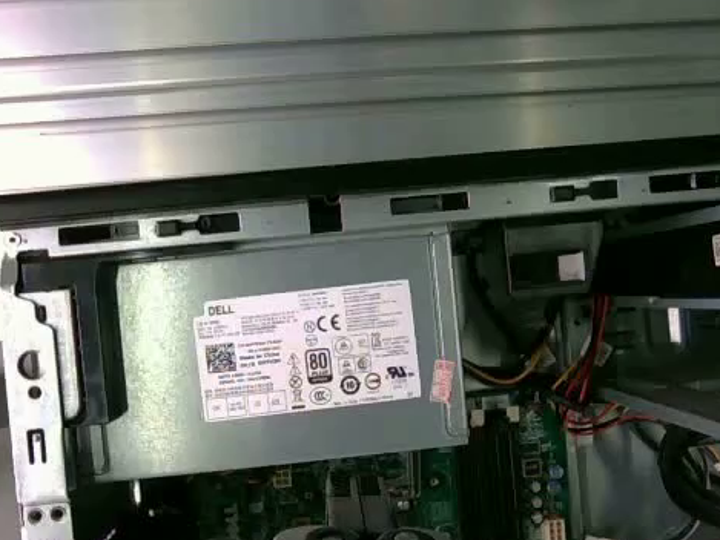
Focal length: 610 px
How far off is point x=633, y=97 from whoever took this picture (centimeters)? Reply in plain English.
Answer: In camera coordinates, point x=633, y=97 has a depth of 39.3 cm.
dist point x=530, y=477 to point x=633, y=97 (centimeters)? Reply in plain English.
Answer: A string stretched from point x=530, y=477 to point x=633, y=97 would measure 24.4 cm.
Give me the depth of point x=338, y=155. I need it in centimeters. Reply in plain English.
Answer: Along the camera's viewing axis, point x=338, y=155 is 37.6 cm out.
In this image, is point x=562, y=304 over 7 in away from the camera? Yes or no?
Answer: Yes
